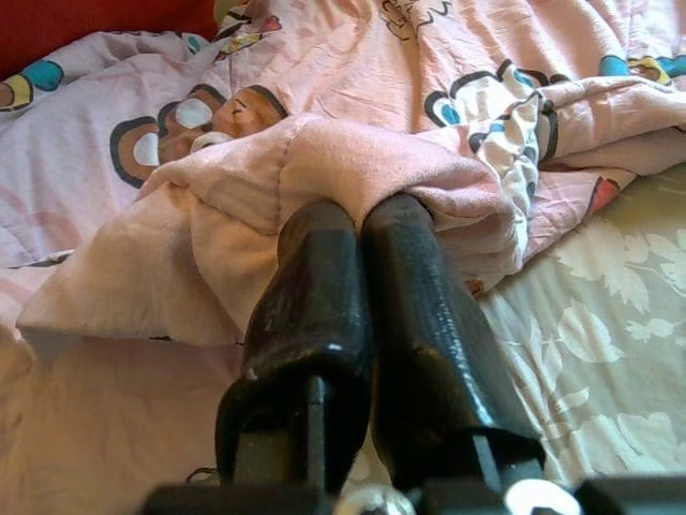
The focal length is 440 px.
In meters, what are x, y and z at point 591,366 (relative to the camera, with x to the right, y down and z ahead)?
(0.183, 0.084, 0.310)

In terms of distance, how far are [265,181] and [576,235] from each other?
34.6 centimetres

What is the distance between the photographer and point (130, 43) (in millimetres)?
495

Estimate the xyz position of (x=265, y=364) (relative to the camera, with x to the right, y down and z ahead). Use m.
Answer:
(-0.013, 0.019, 0.073)

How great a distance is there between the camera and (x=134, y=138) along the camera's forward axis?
39.8 cm

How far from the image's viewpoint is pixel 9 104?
37.8 centimetres

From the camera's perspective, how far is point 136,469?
0.828 feet

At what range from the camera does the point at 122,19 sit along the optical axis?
0.486 meters

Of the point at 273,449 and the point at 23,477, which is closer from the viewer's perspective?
the point at 273,449

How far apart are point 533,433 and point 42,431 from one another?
0.289 m

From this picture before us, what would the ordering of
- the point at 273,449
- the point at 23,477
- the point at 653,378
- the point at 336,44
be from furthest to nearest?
the point at 336,44
the point at 653,378
the point at 23,477
the point at 273,449

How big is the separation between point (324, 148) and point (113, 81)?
43.8 centimetres

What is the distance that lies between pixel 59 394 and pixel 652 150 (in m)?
0.501

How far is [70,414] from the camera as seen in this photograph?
0.256 metres

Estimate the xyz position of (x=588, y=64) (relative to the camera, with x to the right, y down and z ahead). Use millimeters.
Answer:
(272, -206, 464)

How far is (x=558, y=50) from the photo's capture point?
483 mm

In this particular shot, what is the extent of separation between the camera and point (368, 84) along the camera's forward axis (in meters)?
0.457

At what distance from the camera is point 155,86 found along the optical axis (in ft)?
1.497

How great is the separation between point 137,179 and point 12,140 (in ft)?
0.313

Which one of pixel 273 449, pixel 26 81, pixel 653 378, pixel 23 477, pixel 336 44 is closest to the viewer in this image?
pixel 273 449

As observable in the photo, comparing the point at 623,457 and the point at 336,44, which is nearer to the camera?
the point at 623,457

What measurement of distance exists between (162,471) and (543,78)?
1.642 ft

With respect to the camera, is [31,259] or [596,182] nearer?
[31,259]
